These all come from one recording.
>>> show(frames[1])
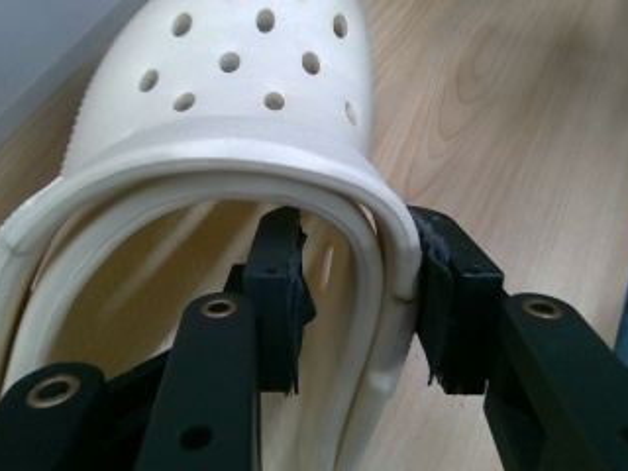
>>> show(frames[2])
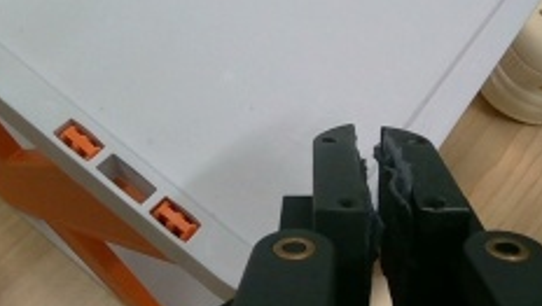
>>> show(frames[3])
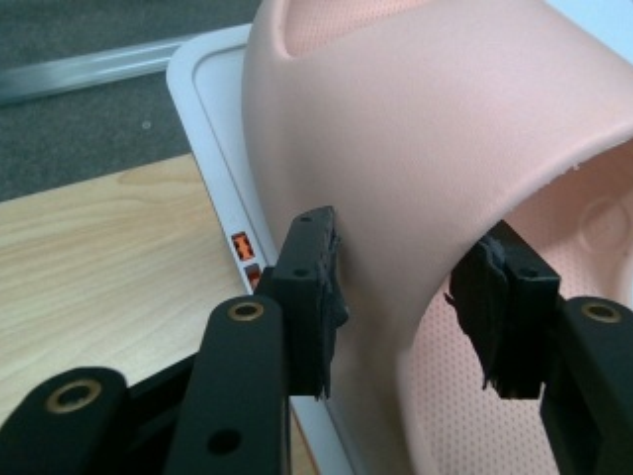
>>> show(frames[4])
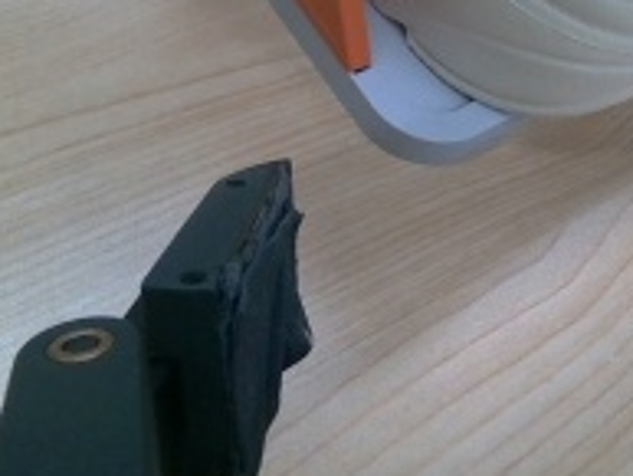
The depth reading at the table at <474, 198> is 19 centimetres.
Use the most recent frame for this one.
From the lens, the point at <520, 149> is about 20 centimetres away.
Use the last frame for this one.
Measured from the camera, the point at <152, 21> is 20 centimetres away.
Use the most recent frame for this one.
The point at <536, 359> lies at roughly 18 centimetres from the camera.
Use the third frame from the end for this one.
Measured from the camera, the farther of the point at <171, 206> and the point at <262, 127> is the point at <262, 127>.
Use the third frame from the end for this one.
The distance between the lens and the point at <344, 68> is 17 centimetres.
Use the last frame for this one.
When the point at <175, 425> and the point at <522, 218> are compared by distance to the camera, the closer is the point at <175, 425>.
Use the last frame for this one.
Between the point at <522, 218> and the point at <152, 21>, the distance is 11 centimetres.
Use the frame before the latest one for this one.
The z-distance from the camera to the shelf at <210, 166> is 16 centimetres.
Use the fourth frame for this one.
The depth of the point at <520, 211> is 19 centimetres.
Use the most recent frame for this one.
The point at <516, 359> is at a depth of 18 centimetres.
